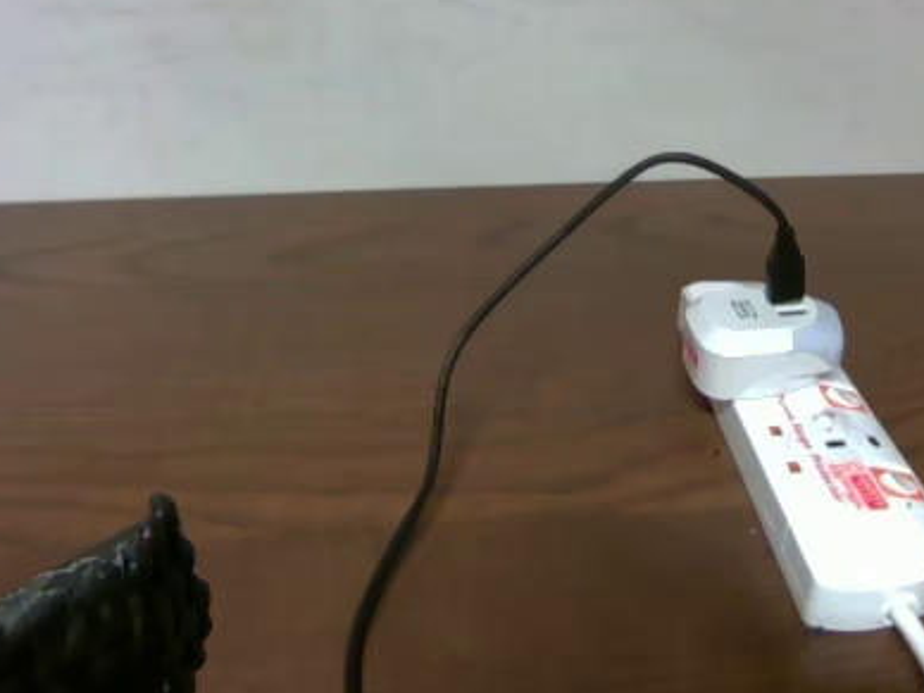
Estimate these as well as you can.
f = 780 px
Prompt: Is the white adapter at <748, 332> to the left of the tool center point of the end effector? Format: JSON
Response: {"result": false}

Prompt: Is the socket at <834, 479> positioned on the left of my jaws? Format: JSON
Response: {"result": false}

Prompt: In the image, does the socket at <834, 479> appear up or down from the white adapter at <748, 332>? Format: JSON
Response: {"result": "down"}

